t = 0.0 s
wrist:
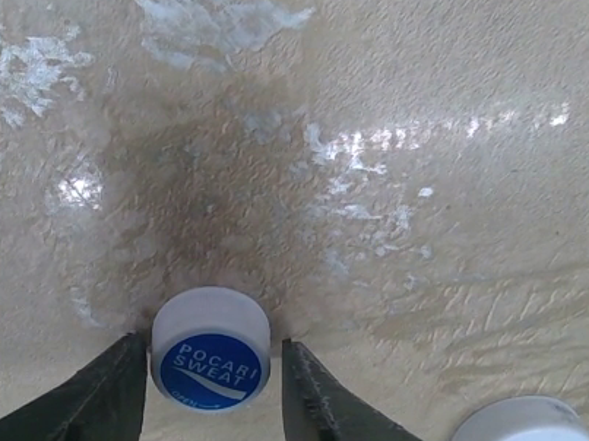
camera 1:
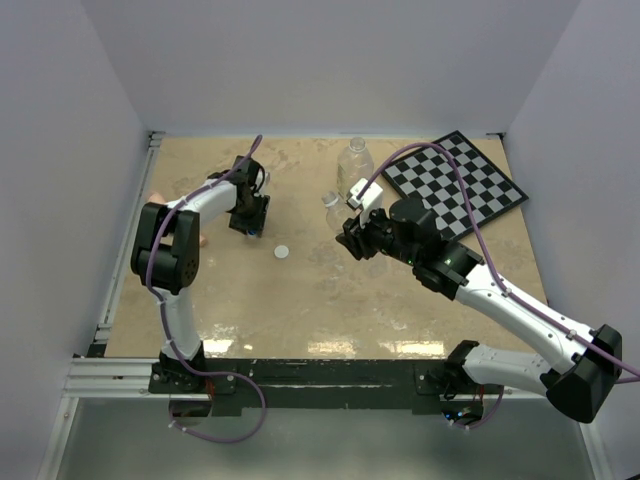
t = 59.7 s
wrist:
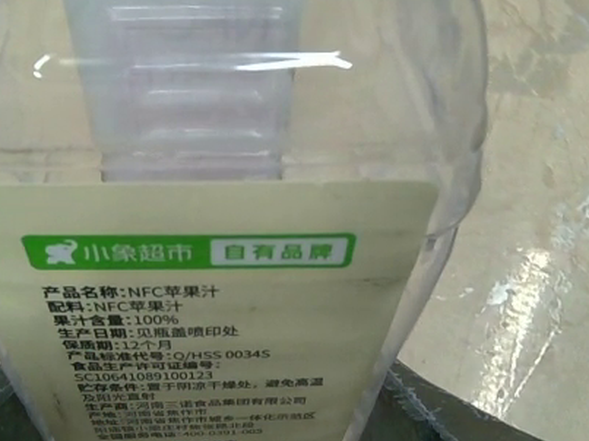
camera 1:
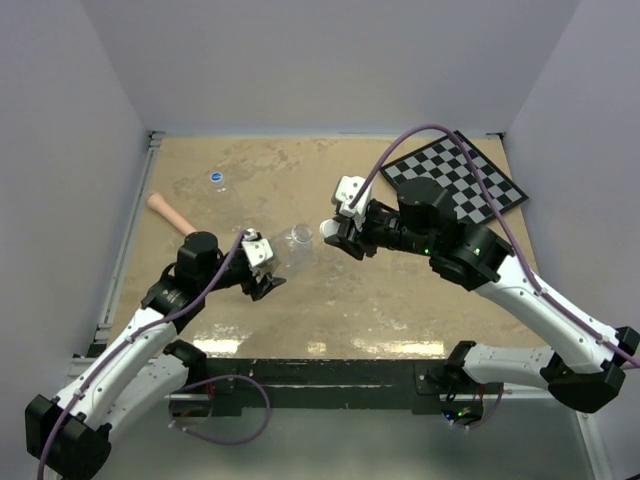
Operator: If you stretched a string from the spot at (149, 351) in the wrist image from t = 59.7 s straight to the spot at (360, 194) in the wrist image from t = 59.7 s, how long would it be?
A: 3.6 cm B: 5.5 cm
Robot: A
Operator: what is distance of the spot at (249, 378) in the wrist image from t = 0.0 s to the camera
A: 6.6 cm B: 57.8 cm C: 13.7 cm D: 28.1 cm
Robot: C
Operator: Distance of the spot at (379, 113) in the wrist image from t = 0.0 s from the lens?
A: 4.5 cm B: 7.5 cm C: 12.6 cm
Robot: C
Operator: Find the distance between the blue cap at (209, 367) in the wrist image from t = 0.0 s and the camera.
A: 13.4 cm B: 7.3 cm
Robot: A
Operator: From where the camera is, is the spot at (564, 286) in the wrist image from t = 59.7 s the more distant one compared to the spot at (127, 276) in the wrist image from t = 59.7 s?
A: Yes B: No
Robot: A
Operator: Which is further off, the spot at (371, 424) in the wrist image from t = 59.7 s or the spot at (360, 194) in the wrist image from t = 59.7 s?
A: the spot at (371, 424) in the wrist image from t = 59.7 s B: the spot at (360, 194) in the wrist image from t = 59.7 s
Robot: A
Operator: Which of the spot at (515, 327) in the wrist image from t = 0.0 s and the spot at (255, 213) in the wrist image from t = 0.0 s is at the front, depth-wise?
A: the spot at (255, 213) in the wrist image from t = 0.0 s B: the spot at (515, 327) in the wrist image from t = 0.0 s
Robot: A
